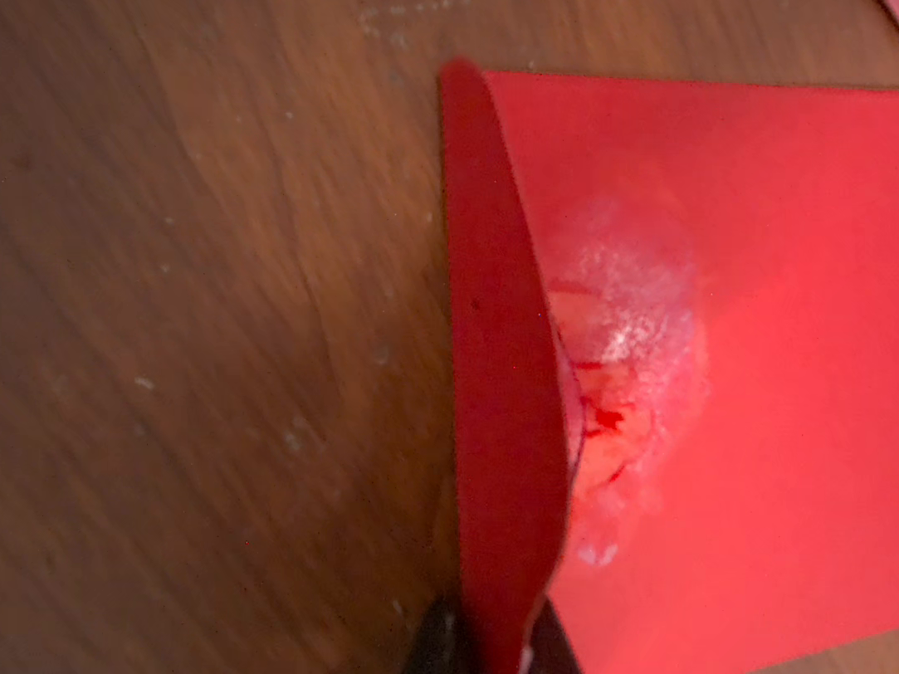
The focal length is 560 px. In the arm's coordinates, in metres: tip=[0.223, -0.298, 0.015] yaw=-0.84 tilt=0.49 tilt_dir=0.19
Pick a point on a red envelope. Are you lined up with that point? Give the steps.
Red envelope: pixel (788, 344)
Going straight down, the gripper lands at: (494, 614)
Error right in the image ≈ 0.062 m
Error up in the image ≈ 0.041 m
Image right, in the arm's axes = (cos(yaw), sin(yaw)) = (cos(-0.84), sin(-0.84)) = (0.667, -0.745)
Image up, in the arm's axes = (-sin(yaw), cos(yaw)) = (0.745, 0.667)
Move = error right * image right + error up * image up = 0.062 * (0.667, -0.745) + 0.041 * (0.745, 0.667) = (0.072, -0.019) m
Target = tip + move = (0.223, -0.298) + (0.072, -0.019) = (0.295, -0.317) m
Distance to move = sqrt(0.072^2 + (-0.019)^2) = 0.074 m
Lined up (within 0.02 m)? 0.074 >= 0.02, so no
